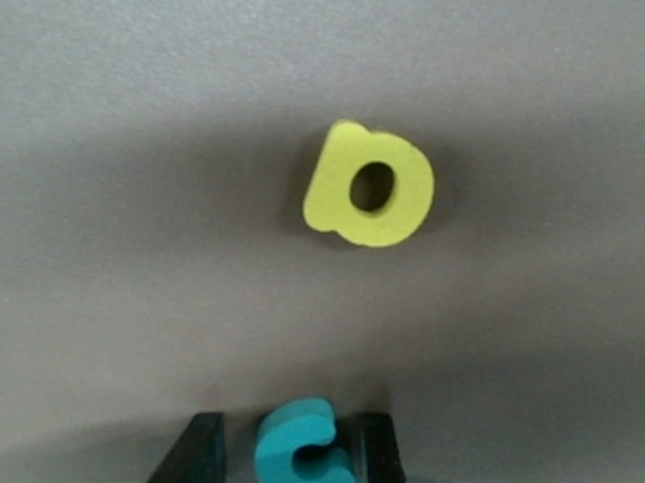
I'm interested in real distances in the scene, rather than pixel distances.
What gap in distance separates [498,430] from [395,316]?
39 millimetres

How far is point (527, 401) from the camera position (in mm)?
156

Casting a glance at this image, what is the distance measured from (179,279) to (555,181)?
8.6 cm

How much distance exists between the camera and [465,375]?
0.153 metres

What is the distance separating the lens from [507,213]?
0.144 metres

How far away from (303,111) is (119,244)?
5.0 centimetres

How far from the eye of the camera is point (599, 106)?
138mm

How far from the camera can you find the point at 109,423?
15.4cm

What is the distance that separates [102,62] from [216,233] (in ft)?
0.141

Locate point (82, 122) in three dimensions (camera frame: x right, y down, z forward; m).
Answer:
(-0.051, -0.025, 0.136)

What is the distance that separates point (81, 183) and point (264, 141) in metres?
0.041

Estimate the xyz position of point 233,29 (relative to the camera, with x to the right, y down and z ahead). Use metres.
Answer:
(-0.019, -0.044, 0.132)

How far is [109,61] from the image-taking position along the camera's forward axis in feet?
0.437

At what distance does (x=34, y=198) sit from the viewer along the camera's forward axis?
0.140m

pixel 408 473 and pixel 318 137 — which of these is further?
pixel 408 473

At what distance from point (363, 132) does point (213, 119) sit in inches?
1.27

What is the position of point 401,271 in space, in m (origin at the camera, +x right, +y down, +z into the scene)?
(0.018, 0.007, 0.147)

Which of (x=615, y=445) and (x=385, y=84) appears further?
(x=615, y=445)

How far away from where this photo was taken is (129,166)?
139 mm

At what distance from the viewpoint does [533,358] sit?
0.153 meters
